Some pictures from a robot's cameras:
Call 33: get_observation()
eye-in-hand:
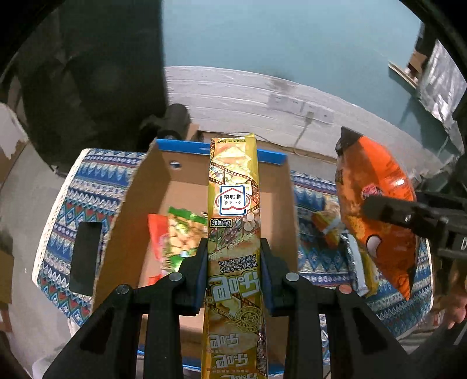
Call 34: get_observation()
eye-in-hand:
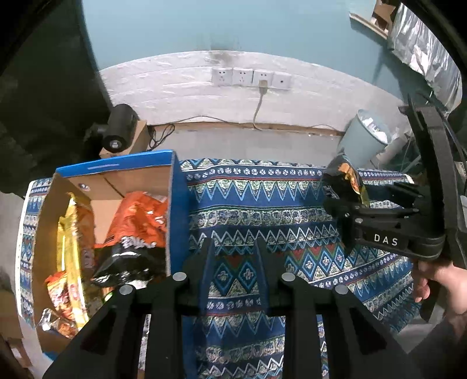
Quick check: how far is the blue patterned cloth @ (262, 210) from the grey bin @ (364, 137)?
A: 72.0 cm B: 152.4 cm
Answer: A
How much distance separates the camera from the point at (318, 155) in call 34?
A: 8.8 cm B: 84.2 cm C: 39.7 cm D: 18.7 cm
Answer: B
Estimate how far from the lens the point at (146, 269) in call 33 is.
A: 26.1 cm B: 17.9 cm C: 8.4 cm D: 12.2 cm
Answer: A
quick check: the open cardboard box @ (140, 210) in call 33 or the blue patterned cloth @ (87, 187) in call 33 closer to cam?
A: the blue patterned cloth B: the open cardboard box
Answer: B
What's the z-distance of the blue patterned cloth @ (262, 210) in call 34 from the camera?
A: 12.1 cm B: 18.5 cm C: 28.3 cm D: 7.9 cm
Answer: C
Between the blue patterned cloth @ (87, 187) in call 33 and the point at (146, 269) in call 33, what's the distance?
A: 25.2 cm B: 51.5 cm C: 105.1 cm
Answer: A
